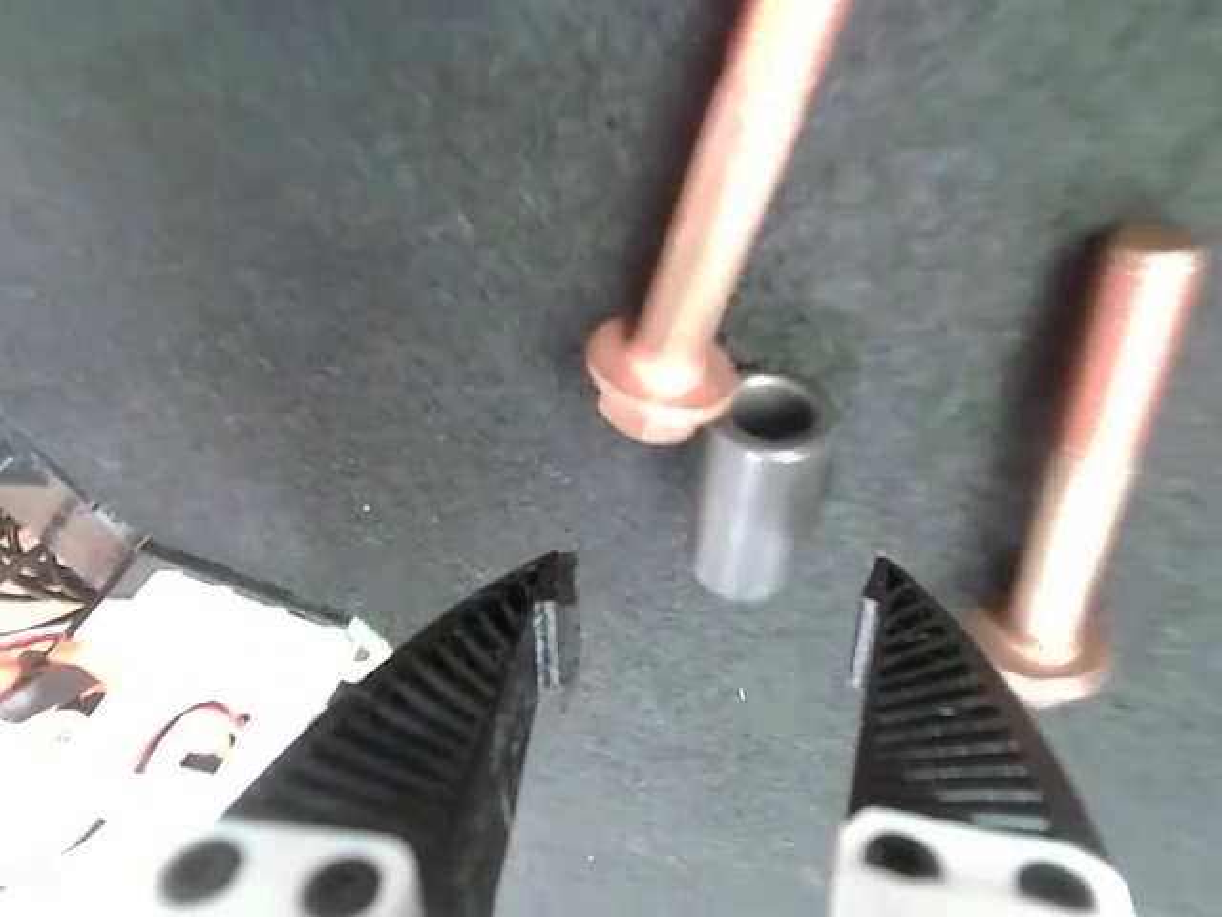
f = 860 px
How wide does the sleeve at <758, 488> measure? In inches, please. Tell me briefly. My estimate is 0.8 inches.
From where this photo was taken, how far away is the sleeve at <758, 488>? In inches, please. Tell me briefly. Somewhere near 5.3 inches.
